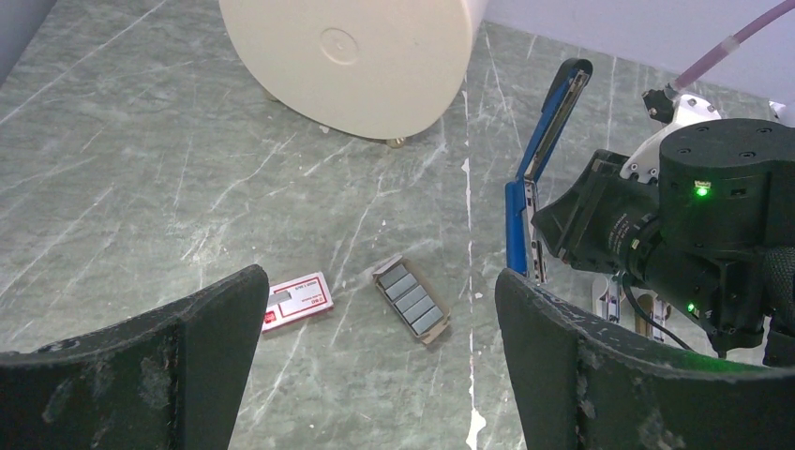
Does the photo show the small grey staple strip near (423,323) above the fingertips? No.
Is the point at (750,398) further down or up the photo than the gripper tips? Down.
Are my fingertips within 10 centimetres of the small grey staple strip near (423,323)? No.
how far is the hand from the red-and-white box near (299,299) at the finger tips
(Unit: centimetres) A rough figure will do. Approx. 24 centimetres.
